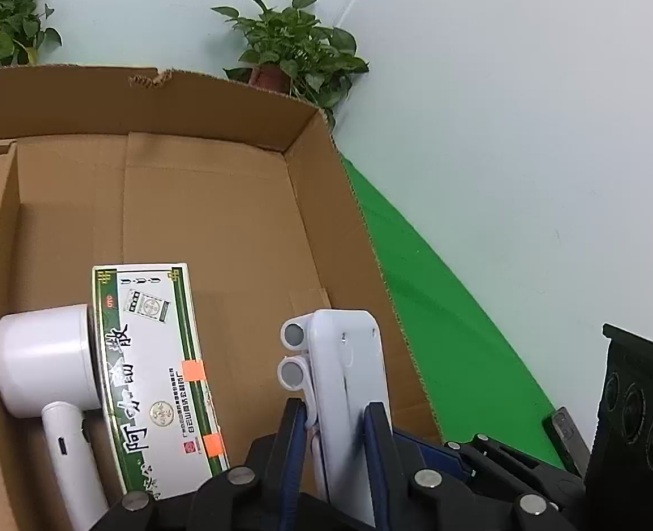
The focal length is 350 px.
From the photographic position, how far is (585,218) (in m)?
0.436

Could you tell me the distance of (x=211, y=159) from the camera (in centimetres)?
31.0

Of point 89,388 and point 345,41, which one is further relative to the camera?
point 345,41

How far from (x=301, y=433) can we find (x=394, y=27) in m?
0.991

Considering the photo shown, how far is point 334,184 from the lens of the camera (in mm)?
316

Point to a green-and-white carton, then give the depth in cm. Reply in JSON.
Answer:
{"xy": [151, 380], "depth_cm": 16.5}

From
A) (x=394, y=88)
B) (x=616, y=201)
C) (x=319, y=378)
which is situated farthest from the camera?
(x=394, y=88)

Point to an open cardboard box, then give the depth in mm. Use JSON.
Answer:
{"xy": [231, 165], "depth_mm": 321}

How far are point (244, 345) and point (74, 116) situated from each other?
248 millimetres

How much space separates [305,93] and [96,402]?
2.935 feet

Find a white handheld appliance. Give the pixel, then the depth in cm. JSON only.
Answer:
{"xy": [50, 380], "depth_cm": 12.5}

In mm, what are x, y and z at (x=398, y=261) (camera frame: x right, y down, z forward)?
(116, -8, 552)

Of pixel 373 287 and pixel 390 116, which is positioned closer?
pixel 373 287

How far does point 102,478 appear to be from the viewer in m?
0.137

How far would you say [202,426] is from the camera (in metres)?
0.170

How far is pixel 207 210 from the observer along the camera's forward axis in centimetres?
28.1

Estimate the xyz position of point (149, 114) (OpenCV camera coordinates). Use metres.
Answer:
(-0.157, -0.141, 0.263)

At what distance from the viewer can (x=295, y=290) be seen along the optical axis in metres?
0.295

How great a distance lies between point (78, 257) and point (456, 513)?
254 millimetres

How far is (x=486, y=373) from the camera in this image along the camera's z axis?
1.422 feet
